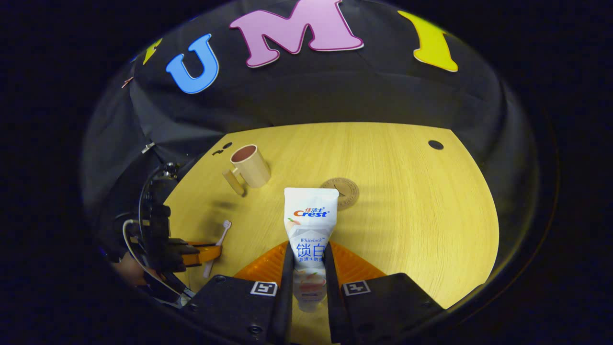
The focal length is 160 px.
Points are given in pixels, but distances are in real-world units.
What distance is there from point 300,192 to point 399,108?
0.504 meters

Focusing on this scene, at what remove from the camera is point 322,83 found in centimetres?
40.4

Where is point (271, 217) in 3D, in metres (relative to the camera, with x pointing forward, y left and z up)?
(0.324, 0.080, -0.102)

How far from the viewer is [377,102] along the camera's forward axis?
0.419m

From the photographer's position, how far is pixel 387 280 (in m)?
0.062

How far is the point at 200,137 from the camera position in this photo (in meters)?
0.702

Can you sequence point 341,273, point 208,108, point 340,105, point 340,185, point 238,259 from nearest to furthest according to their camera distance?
point 341,273
point 238,259
point 340,185
point 340,105
point 208,108

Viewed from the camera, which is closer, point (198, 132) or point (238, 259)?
point (238, 259)

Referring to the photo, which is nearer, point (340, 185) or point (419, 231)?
point (419, 231)

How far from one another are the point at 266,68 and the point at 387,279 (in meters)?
0.584

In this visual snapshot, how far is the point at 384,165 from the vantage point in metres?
0.364

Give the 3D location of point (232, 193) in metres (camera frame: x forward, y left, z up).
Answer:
(0.407, 0.214, -0.055)

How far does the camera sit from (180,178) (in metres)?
0.816

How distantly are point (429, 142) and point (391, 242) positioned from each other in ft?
1.284

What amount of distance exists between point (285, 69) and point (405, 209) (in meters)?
0.540

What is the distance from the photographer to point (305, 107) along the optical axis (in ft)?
1.704

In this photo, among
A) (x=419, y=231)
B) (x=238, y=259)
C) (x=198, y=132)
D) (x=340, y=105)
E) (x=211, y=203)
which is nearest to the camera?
(x=419, y=231)

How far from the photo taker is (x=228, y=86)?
433mm

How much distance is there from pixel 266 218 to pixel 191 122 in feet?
2.406

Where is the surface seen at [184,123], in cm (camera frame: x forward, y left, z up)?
(58.9, 66.7, 32.9)

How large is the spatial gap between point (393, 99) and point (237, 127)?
0.690 meters

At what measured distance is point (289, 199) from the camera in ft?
0.444

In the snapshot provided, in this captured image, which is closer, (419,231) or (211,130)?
(419,231)
